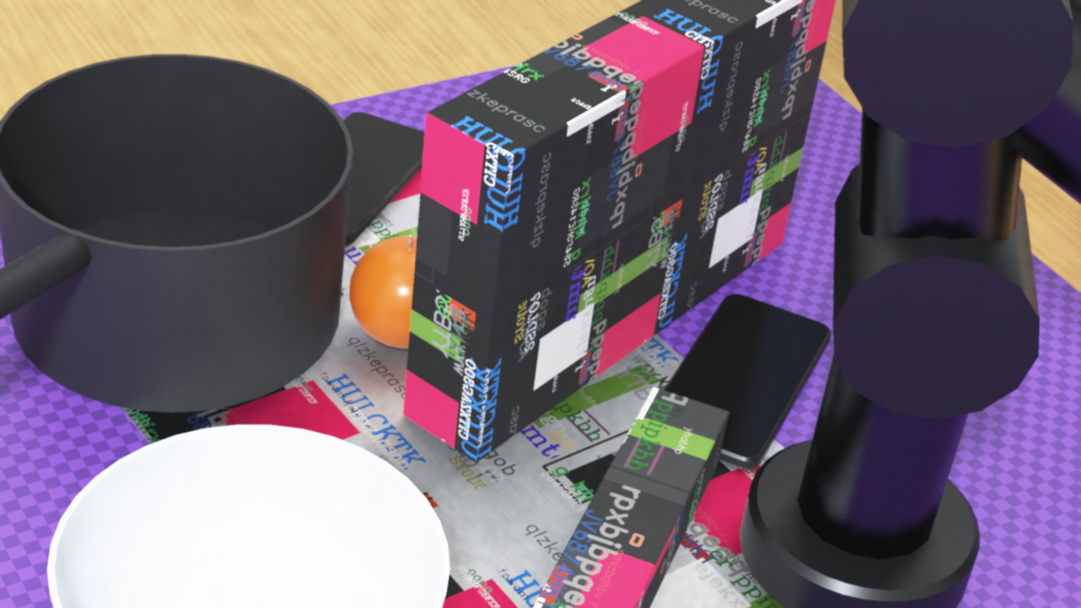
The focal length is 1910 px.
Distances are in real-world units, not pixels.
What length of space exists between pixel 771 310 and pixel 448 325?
0.830 ft

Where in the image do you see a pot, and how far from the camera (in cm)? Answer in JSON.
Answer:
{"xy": [172, 188], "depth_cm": 120.9}

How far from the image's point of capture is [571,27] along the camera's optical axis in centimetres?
301.9

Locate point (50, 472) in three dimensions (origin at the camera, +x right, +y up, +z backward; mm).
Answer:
(-263, -90, -1027)

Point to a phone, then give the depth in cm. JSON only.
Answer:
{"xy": [751, 371], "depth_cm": 114.2}

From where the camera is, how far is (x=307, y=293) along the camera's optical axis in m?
1.07

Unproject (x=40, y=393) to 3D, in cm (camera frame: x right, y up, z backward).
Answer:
(-28.1, -5.0, -107.6)

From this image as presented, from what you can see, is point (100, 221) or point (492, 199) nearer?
point (492, 199)

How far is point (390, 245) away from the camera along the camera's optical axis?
1116 mm

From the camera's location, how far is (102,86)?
1147 millimetres

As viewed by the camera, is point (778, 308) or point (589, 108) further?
point (778, 308)

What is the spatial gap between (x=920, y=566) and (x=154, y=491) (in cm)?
39.1

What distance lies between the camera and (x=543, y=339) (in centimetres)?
105.9

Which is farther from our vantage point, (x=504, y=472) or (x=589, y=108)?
(x=504, y=472)

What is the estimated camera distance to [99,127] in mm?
1162

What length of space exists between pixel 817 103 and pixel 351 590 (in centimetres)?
62.0

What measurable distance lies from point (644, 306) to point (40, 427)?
1.165 ft

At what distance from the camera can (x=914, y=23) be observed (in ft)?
2.58

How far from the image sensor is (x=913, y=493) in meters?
0.96
